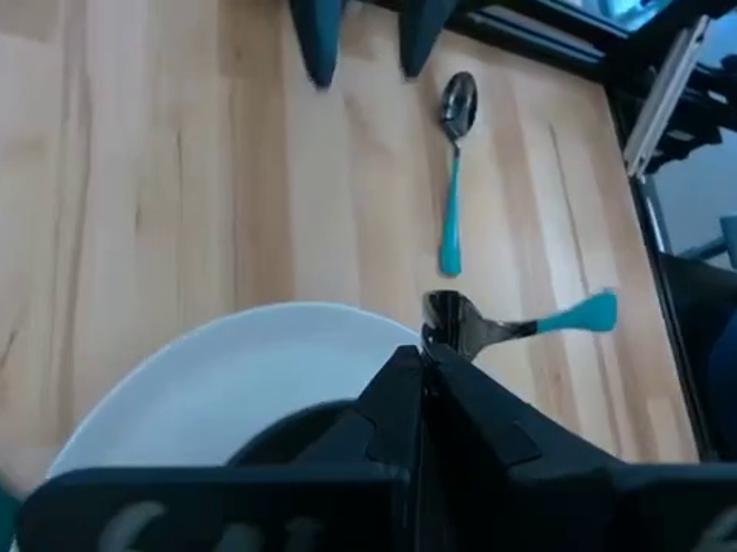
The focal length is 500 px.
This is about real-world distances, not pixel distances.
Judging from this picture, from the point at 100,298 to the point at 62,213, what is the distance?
0.048 metres

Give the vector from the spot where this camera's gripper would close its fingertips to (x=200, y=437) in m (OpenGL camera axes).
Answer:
(-0.095, -0.060, -0.137)

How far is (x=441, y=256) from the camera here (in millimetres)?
358

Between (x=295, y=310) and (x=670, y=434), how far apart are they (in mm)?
355

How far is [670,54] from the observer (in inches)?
17.04

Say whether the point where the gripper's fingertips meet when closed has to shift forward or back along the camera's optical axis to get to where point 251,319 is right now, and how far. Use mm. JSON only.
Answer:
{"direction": "forward", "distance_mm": 151}

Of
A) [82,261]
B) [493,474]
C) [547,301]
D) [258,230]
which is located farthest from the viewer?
[547,301]

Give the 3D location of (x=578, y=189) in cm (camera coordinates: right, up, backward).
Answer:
(19.7, 8.1, -46.3)

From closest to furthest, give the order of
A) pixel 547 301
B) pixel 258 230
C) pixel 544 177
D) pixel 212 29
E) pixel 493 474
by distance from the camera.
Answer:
pixel 493 474 < pixel 258 230 < pixel 212 29 < pixel 547 301 < pixel 544 177

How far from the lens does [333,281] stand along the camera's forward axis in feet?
1.026

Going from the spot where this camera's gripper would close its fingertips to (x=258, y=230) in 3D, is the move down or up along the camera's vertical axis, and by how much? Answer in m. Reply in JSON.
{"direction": "up", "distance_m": 0.047}

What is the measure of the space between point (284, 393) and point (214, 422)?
40 mm

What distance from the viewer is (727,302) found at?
1.728 ft

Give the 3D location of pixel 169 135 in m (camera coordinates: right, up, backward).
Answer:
(-0.116, 0.082, -0.292)

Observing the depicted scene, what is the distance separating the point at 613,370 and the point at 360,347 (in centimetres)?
24.1

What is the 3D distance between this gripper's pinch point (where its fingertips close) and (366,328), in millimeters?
185

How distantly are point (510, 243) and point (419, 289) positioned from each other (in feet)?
0.341

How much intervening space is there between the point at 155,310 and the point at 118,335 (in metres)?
0.021

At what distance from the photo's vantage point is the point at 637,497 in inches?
1.36

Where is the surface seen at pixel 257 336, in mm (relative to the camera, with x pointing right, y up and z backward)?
(-60, -33, -267)

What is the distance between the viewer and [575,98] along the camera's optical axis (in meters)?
0.510

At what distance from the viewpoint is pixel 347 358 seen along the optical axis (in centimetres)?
29.6

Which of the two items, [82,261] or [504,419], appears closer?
[504,419]

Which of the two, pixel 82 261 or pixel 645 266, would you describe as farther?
pixel 645 266

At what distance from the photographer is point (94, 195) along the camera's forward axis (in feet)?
0.861

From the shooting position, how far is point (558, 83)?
50.3 cm

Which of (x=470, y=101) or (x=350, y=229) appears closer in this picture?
(x=350, y=229)
